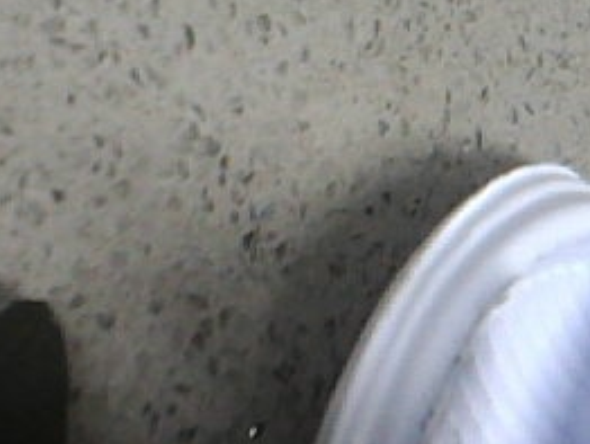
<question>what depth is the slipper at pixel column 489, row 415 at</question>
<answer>The z-distance from the camera to the slipper at pixel column 489, row 415 is 15.4 centimetres.</answer>
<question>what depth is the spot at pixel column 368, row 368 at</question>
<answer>The z-distance from the camera to the spot at pixel column 368, row 368 is 13.4 centimetres.</answer>
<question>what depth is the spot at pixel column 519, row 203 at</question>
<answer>The z-distance from the camera to the spot at pixel column 519, row 203 is 15.4 centimetres.</answer>
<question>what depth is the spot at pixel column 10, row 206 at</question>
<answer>The z-distance from the camera to the spot at pixel column 10, row 206 is 13.1 centimetres.</answer>
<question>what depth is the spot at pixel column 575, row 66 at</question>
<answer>The z-distance from the camera to the spot at pixel column 575, row 66 is 20.5 centimetres.</answer>
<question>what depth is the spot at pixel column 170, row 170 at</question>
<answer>The z-distance from the camera to the spot at pixel column 170, row 170 is 14.5 centimetres.</answer>
